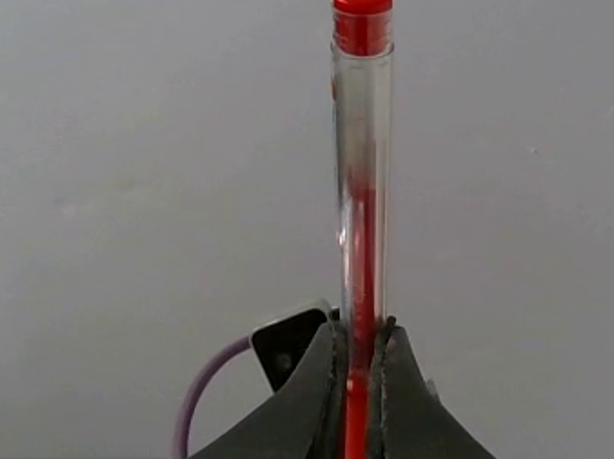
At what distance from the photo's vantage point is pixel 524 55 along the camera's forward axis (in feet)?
1.86

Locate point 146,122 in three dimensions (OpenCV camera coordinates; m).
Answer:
(-0.136, -0.092, 0.640)

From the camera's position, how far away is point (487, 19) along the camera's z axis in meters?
0.56

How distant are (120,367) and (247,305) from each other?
158mm

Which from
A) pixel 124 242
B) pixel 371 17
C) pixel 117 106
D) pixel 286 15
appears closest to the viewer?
pixel 371 17

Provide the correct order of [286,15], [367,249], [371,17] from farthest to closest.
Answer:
1. [286,15]
2. [367,249]
3. [371,17]

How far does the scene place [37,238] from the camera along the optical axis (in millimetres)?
702

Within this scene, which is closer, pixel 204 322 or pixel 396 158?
pixel 396 158

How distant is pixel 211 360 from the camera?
720 millimetres

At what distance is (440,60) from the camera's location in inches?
22.80

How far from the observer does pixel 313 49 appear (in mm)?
593

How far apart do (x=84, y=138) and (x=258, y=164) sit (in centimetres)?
15.5

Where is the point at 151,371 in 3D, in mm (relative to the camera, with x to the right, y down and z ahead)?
(-155, 144, 739)

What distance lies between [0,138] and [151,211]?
0.472 feet

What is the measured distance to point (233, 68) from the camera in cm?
61.0

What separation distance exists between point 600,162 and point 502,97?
0.10 metres

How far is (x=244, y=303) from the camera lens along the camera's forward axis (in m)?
0.69

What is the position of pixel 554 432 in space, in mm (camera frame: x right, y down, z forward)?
(252, 208, 692)

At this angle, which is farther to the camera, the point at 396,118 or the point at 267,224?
the point at 267,224

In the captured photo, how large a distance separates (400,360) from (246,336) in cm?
59.5

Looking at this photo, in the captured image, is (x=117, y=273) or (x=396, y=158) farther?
(x=117, y=273)

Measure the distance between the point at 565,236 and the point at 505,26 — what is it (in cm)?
19.2

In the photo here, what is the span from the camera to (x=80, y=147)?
2.166ft
